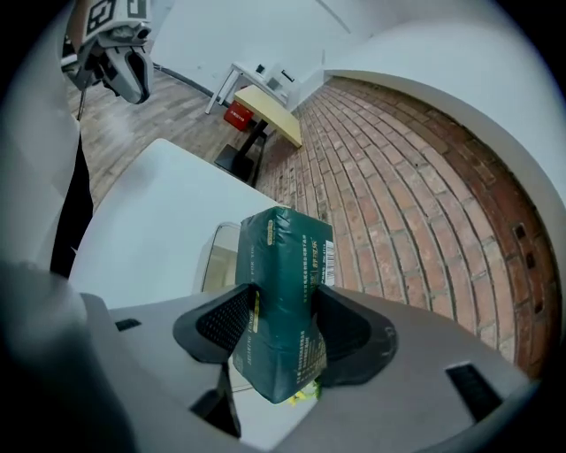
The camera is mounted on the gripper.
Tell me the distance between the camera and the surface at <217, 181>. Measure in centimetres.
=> Approximately 30.5 cm
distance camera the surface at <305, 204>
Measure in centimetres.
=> Approximately 67.7 cm
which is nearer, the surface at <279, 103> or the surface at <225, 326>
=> The surface at <225, 326>
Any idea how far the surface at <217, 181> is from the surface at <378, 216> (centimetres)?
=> Approximately 48.4 cm
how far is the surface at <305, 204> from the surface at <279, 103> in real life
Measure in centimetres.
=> Approximately 151.1 cm
